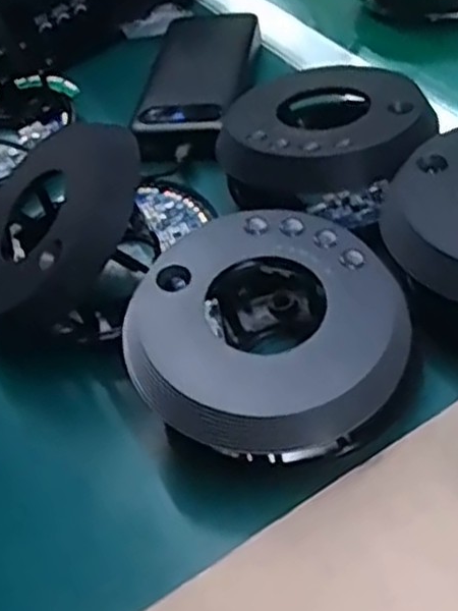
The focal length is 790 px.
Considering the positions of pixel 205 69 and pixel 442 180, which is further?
pixel 205 69

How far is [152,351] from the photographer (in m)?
0.355

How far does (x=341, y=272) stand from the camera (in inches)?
14.23

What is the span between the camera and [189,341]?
35.1 cm

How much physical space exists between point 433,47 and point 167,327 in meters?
0.394

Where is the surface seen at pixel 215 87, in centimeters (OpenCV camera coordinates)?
(-0.9, -14.6, 52.8)

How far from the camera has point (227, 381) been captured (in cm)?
33.0

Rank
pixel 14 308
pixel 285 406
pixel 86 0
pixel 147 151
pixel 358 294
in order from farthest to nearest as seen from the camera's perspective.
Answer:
pixel 86 0 → pixel 147 151 → pixel 14 308 → pixel 358 294 → pixel 285 406

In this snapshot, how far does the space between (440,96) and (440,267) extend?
0.334 metres

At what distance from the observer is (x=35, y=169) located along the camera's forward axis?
17.59 inches

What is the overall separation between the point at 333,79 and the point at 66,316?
0.216 meters

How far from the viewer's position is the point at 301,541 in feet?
1.110

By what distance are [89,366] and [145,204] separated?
113 millimetres

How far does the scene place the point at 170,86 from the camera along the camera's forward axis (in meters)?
0.550

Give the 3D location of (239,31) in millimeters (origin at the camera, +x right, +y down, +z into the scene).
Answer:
(8, -206, 590)

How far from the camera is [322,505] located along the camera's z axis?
1.134ft

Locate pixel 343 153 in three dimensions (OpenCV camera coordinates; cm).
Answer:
(6.2, -8.2, 42.3)

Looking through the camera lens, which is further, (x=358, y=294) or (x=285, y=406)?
(x=358, y=294)

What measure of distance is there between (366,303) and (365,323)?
0.012m

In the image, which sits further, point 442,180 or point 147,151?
point 147,151

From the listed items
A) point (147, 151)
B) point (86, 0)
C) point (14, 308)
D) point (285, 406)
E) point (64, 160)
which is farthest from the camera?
point (86, 0)

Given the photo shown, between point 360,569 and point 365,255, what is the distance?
0.140 m

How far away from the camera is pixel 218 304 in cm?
42.5
